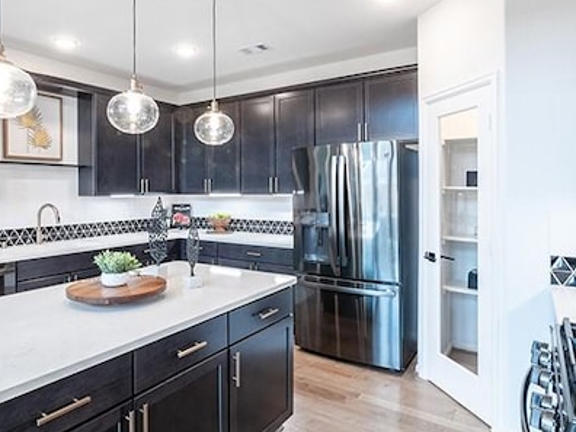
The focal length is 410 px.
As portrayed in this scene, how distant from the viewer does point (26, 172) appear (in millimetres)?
3675

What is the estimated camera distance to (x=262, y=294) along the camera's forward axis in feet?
7.08

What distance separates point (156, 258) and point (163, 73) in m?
2.88

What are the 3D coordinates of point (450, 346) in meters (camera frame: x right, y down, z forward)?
(1.15, 0.93, 3.17)

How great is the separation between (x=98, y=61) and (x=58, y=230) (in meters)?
1.76

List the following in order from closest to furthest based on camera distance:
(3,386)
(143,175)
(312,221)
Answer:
(3,386) < (312,221) < (143,175)

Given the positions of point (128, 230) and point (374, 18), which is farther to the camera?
point (128, 230)

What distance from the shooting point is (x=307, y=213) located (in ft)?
12.2

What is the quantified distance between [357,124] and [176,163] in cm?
231

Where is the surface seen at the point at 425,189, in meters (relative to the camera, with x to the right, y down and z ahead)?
(1.02, -0.21, 3.21)

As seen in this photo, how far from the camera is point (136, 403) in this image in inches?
58.7

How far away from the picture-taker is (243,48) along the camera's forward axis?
369 centimetres

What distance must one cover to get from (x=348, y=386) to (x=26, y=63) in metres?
3.95

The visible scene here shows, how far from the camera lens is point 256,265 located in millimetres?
4195

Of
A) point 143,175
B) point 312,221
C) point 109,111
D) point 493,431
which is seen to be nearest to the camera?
point 109,111

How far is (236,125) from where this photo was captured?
4.54m

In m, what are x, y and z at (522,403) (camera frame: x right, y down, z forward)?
(0.88, 0.71, 1.71)

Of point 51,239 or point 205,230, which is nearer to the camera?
point 51,239

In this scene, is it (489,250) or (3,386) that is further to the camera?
(489,250)

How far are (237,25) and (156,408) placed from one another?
9.04 feet

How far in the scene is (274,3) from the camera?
2.81 meters

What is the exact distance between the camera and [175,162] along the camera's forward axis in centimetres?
491

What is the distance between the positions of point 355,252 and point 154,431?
223cm
